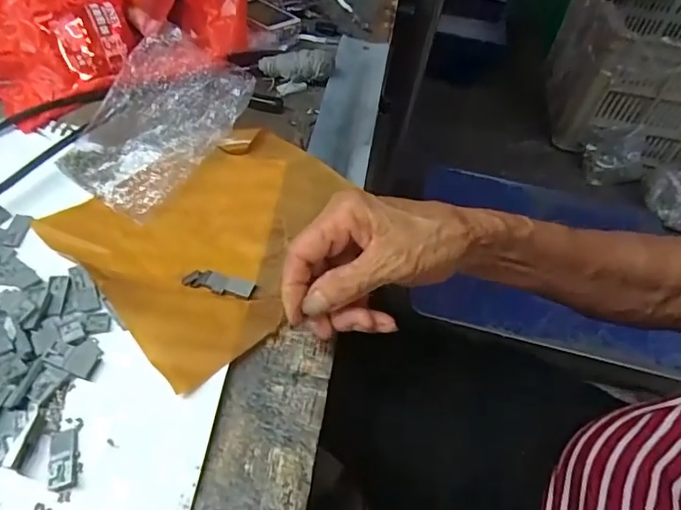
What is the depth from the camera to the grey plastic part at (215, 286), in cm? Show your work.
Edge pixels: (185, 276), (254, 294)
Real span parallel to the image plane ≈ 4.9 cm
Span in pixels = √((254 − 185)² + (294 − 276)²) = 71 px
Focal length ≈ 530 px
Depth = focal length × real span ÷ span in pixels = 530 × 4.9 ÷ 71 = 36.6 cm
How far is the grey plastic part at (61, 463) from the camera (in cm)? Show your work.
Edge pixels: (64, 430), (61, 490)
Real span parallel to the image plane ≈ 3.2 cm
Span in pixels = √((64 − 61)² + (490 − 430)²) = 60 px
Depth = focal length × real span ÷ span in pixels = 530 × 3.2 ÷ 60 = 28.3 cm
